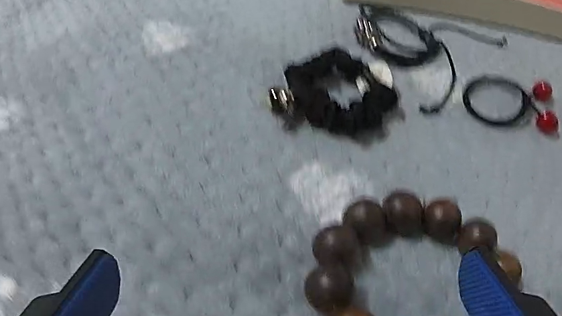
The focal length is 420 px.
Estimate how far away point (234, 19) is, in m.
0.291
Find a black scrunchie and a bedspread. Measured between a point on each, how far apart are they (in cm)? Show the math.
Black scrunchie: at (303, 77), depth ≈ 23.5 cm
Bedspread: at (53, 93), depth ≈ 22.1 cm
Offset across the image ≈ 15.0 cm
Depth offset = 23.5 - 22.1 = 1.4 cm
Total distance = √(offset across the image² + depth offset²) = √(15.0² + 1.4²) = 15.1 cm
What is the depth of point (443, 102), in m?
0.245
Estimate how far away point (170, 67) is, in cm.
24.6
